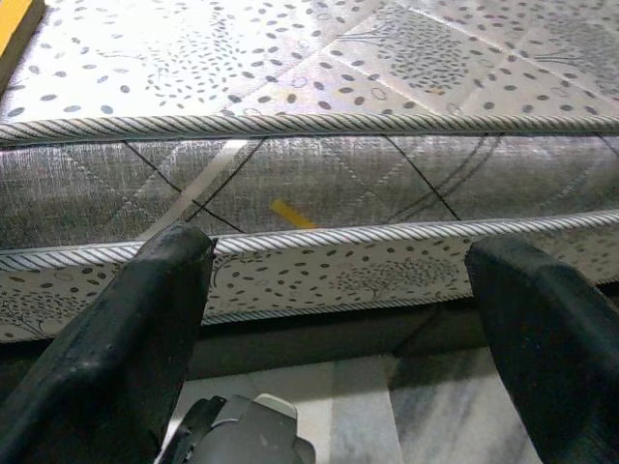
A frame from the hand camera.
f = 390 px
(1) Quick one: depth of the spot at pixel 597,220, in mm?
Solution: 288
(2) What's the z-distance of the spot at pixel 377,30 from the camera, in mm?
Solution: 288
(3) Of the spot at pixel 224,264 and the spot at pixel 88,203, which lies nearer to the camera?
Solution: spot at pixel 88,203
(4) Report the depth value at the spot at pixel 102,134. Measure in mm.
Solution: 203
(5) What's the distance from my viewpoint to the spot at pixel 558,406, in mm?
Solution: 67
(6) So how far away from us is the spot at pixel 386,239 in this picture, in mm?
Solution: 258
